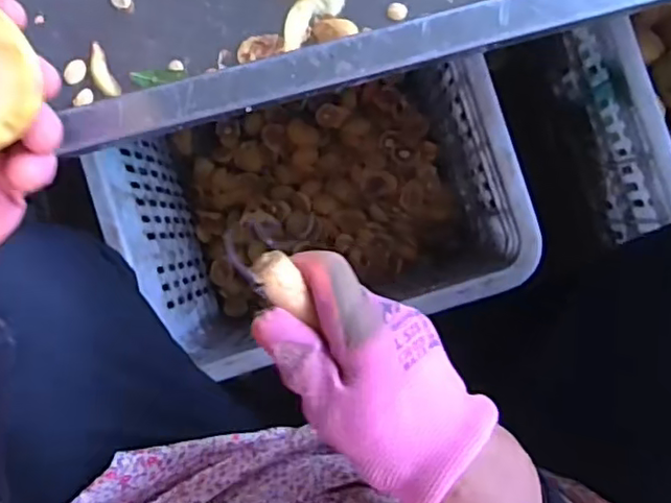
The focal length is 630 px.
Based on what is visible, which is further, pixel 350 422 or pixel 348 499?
pixel 348 499

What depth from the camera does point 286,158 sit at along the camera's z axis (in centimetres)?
79.4

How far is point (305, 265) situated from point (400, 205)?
43.6cm

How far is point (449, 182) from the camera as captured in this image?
2.419 ft

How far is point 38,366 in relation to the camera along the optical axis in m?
0.39

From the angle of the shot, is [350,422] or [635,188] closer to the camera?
[350,422]

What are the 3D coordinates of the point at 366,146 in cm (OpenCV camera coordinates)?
(3.7, -13.3, 78.0)

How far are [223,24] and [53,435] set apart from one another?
292 millimetres

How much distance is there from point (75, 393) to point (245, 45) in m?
0.26

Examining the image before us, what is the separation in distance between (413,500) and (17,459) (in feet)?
0.81

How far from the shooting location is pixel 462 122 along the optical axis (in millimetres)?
604

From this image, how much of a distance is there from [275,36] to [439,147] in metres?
0.37

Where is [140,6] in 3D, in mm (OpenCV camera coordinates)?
(-136, -171, 426)

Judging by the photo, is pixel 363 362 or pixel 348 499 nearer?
pixel 363 362

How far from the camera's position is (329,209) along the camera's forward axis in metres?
0.76

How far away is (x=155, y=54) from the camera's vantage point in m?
0.43

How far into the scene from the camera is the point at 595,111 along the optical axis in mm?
650

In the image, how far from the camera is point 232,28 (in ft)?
1.39

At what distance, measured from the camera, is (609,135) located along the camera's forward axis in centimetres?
63.8

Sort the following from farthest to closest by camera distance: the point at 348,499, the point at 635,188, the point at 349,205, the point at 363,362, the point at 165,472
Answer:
the point at 349,205
the point at 635,188
the point at 165,472
the point at 348,499
the point at 363,362

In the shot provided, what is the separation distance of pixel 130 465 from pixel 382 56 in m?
0.31

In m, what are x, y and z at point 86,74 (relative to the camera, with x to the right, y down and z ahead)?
(-0.174, -0.124, 0.427)

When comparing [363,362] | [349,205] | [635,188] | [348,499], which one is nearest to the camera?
[363,362]
